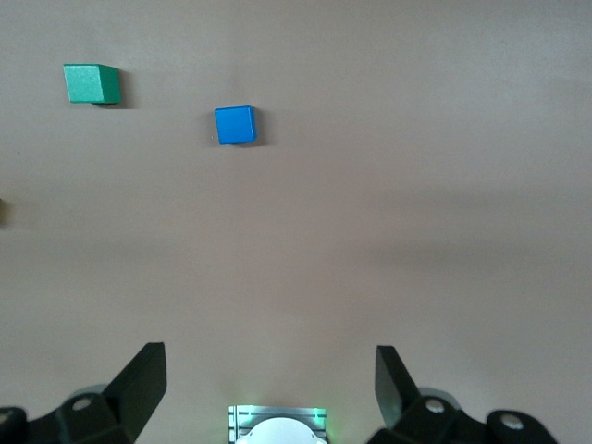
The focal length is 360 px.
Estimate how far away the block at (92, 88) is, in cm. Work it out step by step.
True size ≈ 5.0 cm
Opposite edges: (92, 64), (92, 103)
Size in pixels = 103 − 64 = 39 px
Depth = focal length × true size ÷ size in pixels = 360 × 5.0 ÷ 39 = 46.2 cm
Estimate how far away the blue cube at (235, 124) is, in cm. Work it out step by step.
True size ≈ 5.0 cm
Opposite edges: (234, 106), (237, 143)
Size in pixels = √((237 − 234)² + (143 − 106)²) = 37 px
Depth = focal length × true size ÷ size in pixels = 360 × 5.0 ÷ 37 = 48.6 cm
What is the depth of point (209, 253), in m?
0.610
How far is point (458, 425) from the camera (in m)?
0.100
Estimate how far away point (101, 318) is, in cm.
64.8
